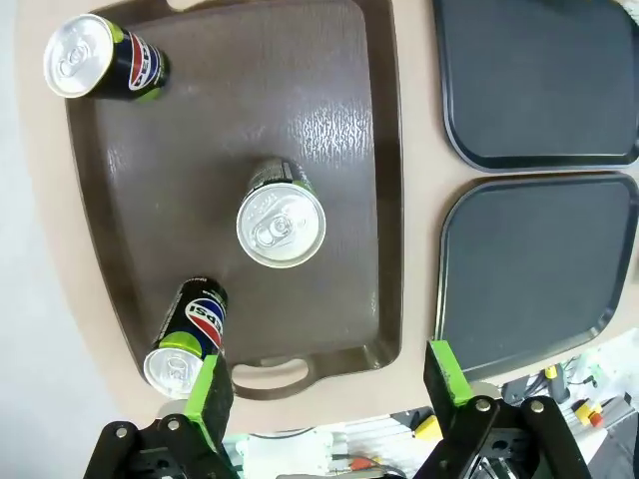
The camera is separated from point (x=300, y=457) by 57.9 centimeters.
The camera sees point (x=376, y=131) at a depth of 30.2 centimeters.
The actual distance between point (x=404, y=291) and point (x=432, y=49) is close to 24.6 centimeters.
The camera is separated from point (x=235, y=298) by 34.9 centimeters.
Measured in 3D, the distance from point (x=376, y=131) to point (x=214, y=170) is 14.7 centimeters.
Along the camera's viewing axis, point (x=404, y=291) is 37.7 centimeters out.
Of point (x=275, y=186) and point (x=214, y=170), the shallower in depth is point (x=275, y=186).
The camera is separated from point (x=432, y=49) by 28.2 centimeters.
